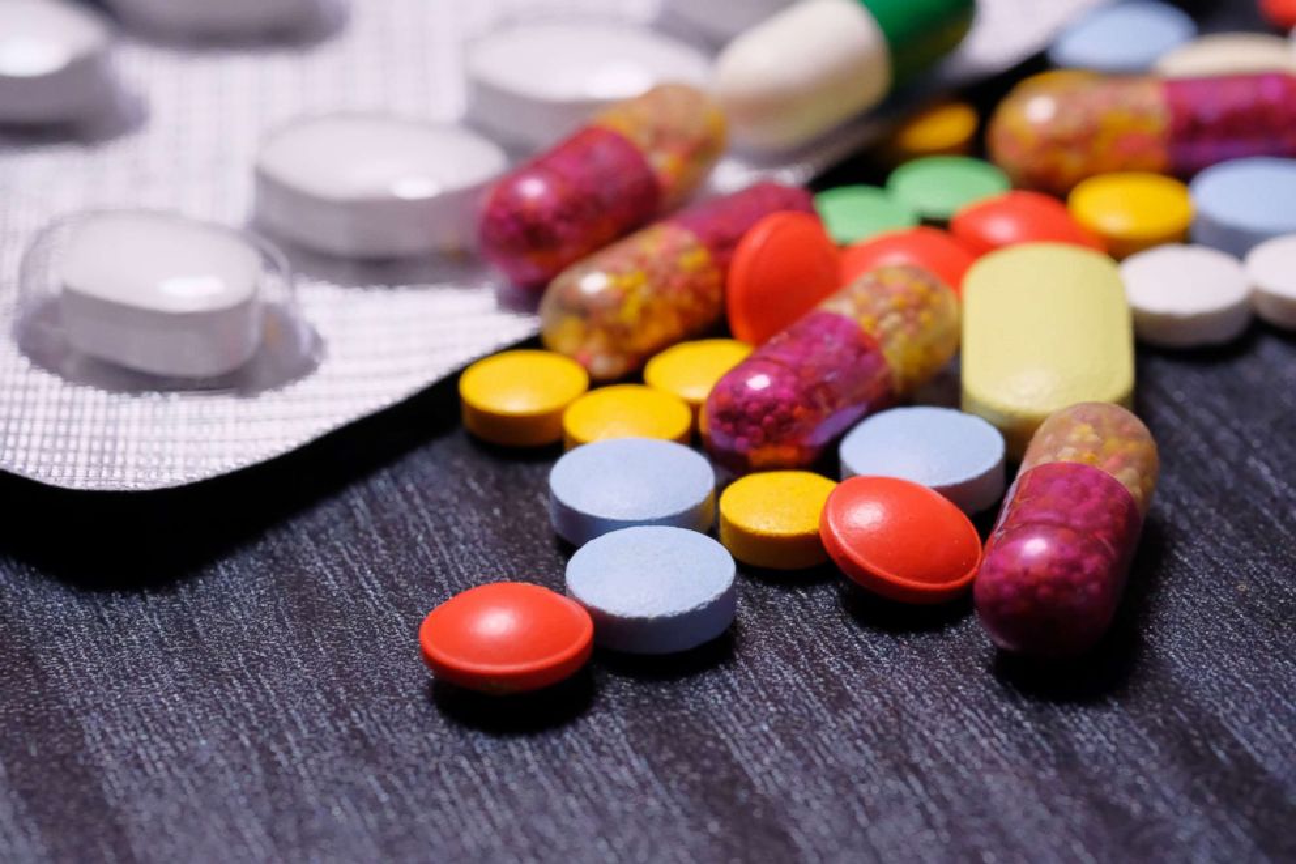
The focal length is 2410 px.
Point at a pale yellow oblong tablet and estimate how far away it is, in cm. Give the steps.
Pixel: (1044, 337)
Opposite edges: (1000, 429), (1083, 249)
Size in pixels = sqrt((1083 - 1000)^2 + (429 - 249)^2) = 198 px
True size: about 1.1 cm
Distance from the camera = focal length * true size / size in pixels = 2410 * 1.1 / 198 = 13.4 cm
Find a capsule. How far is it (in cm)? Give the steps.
Pixel: (655, 282)
Opposite edges: (555, 350), (801, 188)
Size in pixels = sqrt((801 - 555)^2 + (350 - 188)^2) = 295 px
True size: about 1.8 cm
Distance from the camera = focal length * true size / size in pixels = 2410 * 1.8 / 295 = 14.7 cm
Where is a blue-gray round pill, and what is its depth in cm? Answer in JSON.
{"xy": [630, 488], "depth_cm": 13.1}
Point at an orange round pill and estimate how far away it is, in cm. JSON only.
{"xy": [506, 638], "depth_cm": 12.0}
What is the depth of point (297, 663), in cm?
12.5
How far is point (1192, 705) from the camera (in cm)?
12.1
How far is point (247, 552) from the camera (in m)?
0.132
